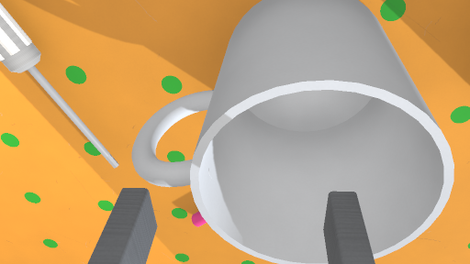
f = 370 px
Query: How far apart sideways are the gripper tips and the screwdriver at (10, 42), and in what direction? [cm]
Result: left 11.9 centimeters
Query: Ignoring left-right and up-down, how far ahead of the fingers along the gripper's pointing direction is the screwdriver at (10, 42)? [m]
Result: 0.076 meters
